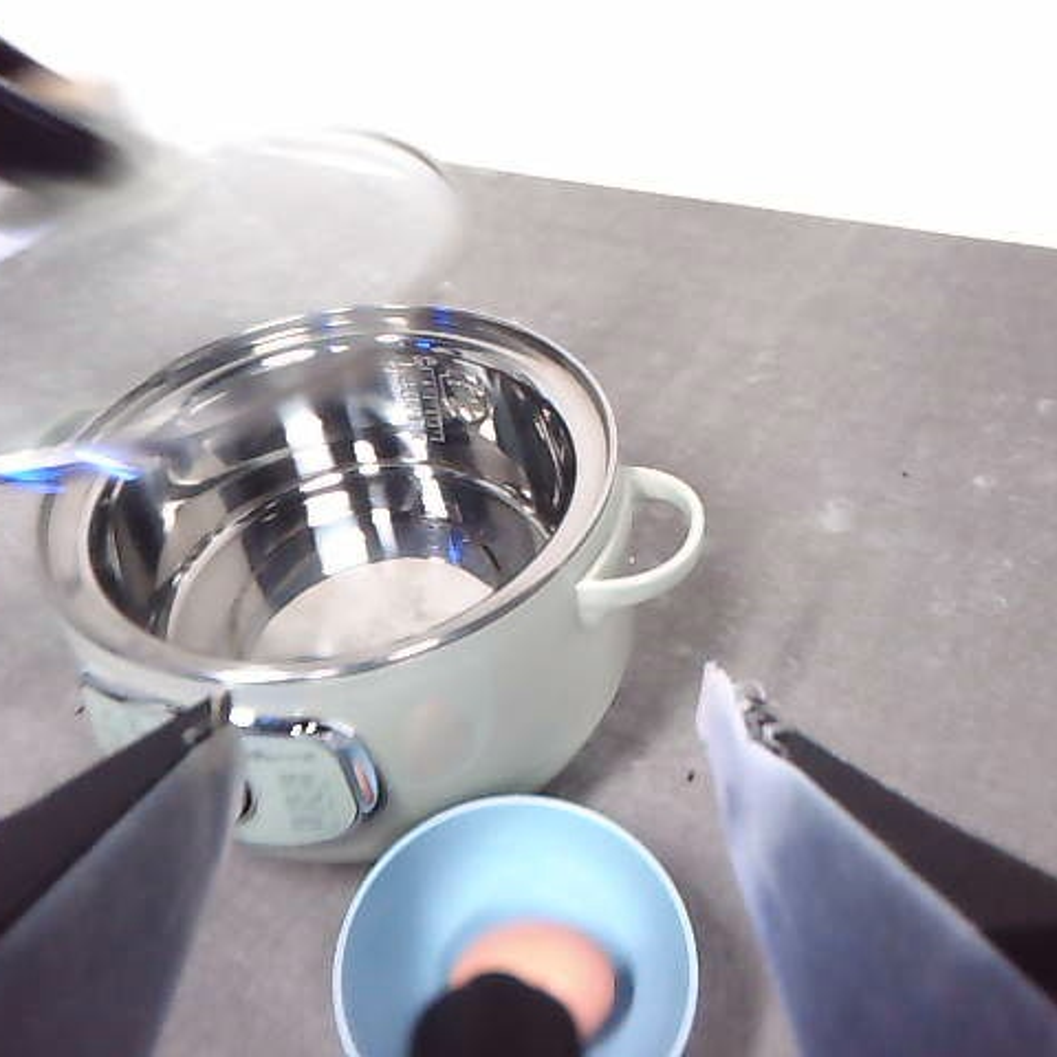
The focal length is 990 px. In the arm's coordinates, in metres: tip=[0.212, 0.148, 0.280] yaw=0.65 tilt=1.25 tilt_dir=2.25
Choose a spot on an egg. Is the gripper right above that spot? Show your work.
Egg: pixel (529, 961)
Spot straight below the gripper: below the picture
Error right in the picture ≈ 0.002 m
Error up in the picture ≈ 0.084 m
Picture right, in the arm's axes = (cos(yaw), sin(yaw)) = (cos(0.65), sin(0.65)) = (0.796, 0.605)
Picture up, in the arm's axes = (-sin(yaw), cos(yaw)) = (-0.605, 0.796)
Move = error right × picture right + error up × picture up = 0.002 × (0.796, 0.605) + 0.084 × (-0.605, 0.796) = (-0.049, 0.068) m
Goal = tip + move = (0.212, 0.148) + (-0.049, 0.068) = (0.163, 0.216) m
Distance to move = √((-0.049)² + 0.068²) = 0.084 m
Lined up (within 0.02 m)? 0.084 ≥ 0.02, so no
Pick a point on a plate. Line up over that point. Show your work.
Plate: pixel (386, 928)
Spot straight below the gripper: below the picture
Error right in the picture ≈ -0.048 m
Error up in the picture ≈ 0.096 m
Picture right, in the arm's axes = (cos(yaw), sin(yaw)) = (cos(0.65), sin(0.65)) = (0.796, 0.605)
Picture up, in the arm's axes = (-sin(yaw), cos(yaw)) = (-0.605, 0.796)
Move = error right × picture right + error up × picture up = -0.048 × (0.796, 0.605) + 0.096 × (-0.605, 0.796) = (-0.096, 0.047) m
Goal = tip + move = (0.212, 0.148) + (-0.096, 0.047) = (0.116, 0.195) m
Distance to move = √((-0.096)² + 0.047²) = 0.107 m
Lined up to begin with (within 0.02 m)? 0.107 ≥ 0.02, so no
